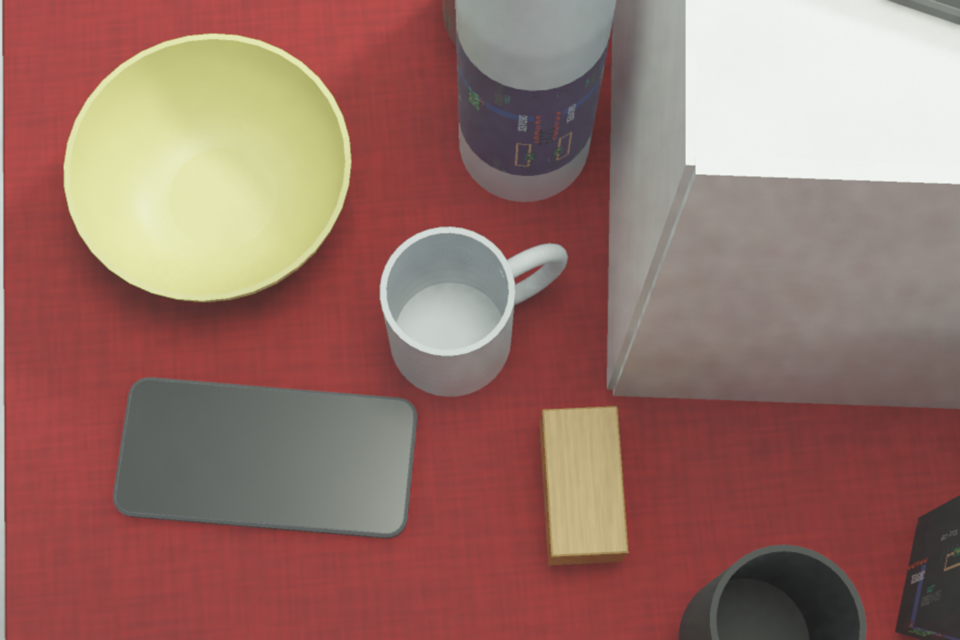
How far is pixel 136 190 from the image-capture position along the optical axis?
0.857 metres

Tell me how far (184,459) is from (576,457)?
0.213 m

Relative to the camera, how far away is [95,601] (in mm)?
802

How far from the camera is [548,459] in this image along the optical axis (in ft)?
2.579

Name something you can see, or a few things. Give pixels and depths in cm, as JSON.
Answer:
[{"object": "bowl", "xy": [207, 167], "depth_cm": 86.8}, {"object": "phone", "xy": [266, 457], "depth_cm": 81.6}]

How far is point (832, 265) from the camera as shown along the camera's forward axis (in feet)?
1.993

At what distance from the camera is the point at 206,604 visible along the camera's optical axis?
0.802m

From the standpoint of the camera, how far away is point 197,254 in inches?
33.55

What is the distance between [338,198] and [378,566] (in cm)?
20.0

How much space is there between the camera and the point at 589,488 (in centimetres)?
78.2

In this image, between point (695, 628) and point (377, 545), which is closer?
point (695, 628)

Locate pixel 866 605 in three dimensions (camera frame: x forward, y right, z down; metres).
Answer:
(0.803, 0.206, 0.153)

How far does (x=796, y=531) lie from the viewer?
814mm

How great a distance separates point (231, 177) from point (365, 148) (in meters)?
0.079

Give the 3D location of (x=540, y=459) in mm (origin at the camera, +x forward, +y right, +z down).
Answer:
(824, 33, 77)

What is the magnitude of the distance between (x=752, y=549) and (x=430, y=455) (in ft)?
0.596

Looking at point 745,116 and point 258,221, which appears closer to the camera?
point 745,116
